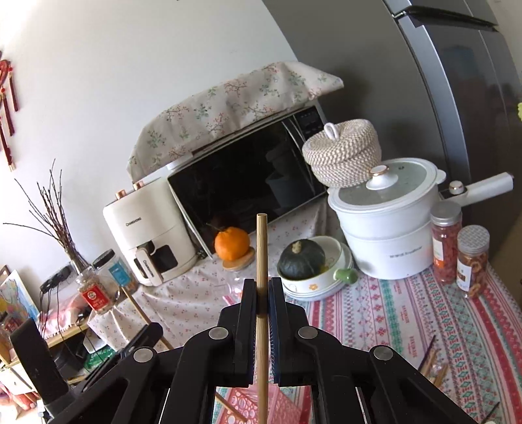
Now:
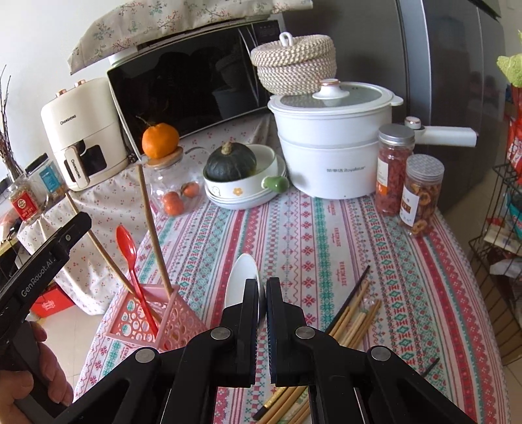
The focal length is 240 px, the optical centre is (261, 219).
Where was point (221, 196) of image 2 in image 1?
[297, 291]
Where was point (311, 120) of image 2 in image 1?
[372, 217]
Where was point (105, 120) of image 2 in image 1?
[170, 221]
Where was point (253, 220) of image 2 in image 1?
[329, 310]
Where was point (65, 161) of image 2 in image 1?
[135, 260]
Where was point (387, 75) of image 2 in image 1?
[423, 138]
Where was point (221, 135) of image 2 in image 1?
[284, 227]
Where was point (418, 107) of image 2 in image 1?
[457, 166]
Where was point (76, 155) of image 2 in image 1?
[147, 255]
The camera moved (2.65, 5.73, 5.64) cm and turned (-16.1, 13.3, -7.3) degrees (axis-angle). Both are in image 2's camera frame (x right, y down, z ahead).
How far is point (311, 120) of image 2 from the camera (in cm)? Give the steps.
In image 1: (372, 217)
Lens distortion: too large to triangulate
Depth ≈ 34.0 cm
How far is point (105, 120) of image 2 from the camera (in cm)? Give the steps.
In image 1: (170, 221)
Lens distortion: too large to triangulate
Depth ≈ 52.5 cm
